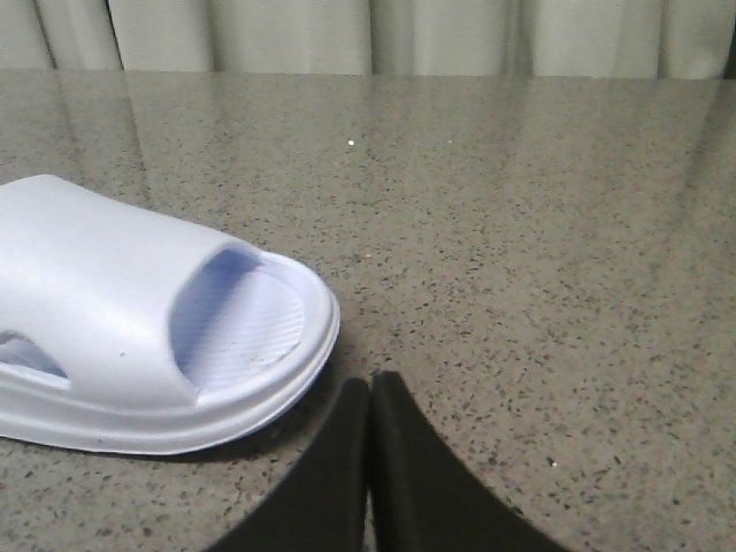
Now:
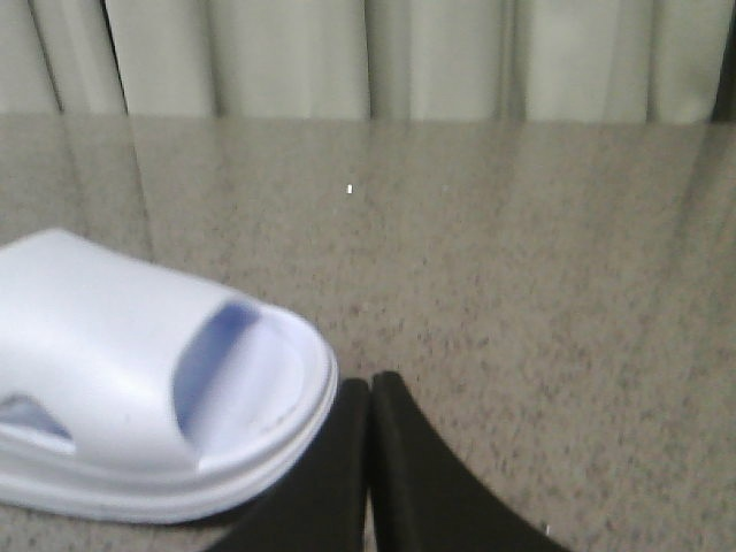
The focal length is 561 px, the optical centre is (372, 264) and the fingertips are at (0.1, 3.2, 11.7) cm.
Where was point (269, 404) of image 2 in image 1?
[269, 343]
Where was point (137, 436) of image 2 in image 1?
[134, 373]
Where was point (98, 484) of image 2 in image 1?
[95, 419]
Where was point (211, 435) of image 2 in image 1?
[209, 372]
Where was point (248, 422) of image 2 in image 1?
[249, 360]
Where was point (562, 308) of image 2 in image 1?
[570, 257]
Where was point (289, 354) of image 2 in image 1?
[290, 298]
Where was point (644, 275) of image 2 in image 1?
[654, 225]
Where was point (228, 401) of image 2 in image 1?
[227, 340]
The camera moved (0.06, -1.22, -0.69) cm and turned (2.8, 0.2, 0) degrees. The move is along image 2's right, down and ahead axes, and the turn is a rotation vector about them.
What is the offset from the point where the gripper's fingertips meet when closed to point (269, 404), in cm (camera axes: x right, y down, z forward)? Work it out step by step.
In image 1: (269, 343)
Lens distortion: small
Without the rotation = (269, 343) rotated by (-2.8, -0.2, 0) degrees = (266, 371)
Disparity in y = 371 − 404 = -33 px
Pixels from centre = 371 − 264 = 107 px
Depth = (focal length × move down − pixels from centre × move ahead) ÷ disparity = (561 × (-1.22) − 107 × (-0.69)) ÷ (-33) = (-684.42 − (-73.83)) ÷ (-33) = -610.59 ÷ (-33) = 18.5 cm
Right of the camera = (x − centre x) × depth ÷ focal length = (269 − 372) × 18.5 ÷ 561 = -3.4 cm
Down from the camera = (y − centre y) × depth ÷ focal length = (404 − 264) × 18.5 ÷ 561 = 4.6 cm
Offset = (right, down, depth) − fingertips = (-3.4, 4.6, 18.5) − (0.1, 3.2, 11.7) = (-3.5, 1.4, 6.8) cm
Is that point where the fingertips would close? no
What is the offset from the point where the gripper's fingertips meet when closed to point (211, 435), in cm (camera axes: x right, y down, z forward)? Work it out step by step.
In image 1: (209, 372)
Lens distortion: small
Without the rotation = (209, 372) rotated by (-2.8, -0.2, 0) degrees = (205, 401)
Disparity in y = 401 − 435 = -34 px
Pixels from centre = 401 − 264 = 137 px
Depth = (focal length × move down − pixels from centre × move ahead) ÷ disparity = (561 × (-1.22) − 137 × (-0.69)) ÷ (-34) = (-684.42 − (-94.53)) ÷ (-34) = -589.89 ÷ (-34) = 17.3 cm
Right of the camera = (x − centre x) × depth ÷ focal length = (211 − 372) × 17.3 ÷ 561 = -5.0 cm
Down from the camera = (y − centre y) × depth ÷ focal length = (435 − 264) × 17.3 ÷ 561 = 5.3 cm
Offset = (right, down, depth) − fingertips = (-5.0, 5.3, 17.3) − (0.1, 3.2, 11.7) = (-5.1, 2.1, 5.6) cm
Is that point where the fingertips would close? no
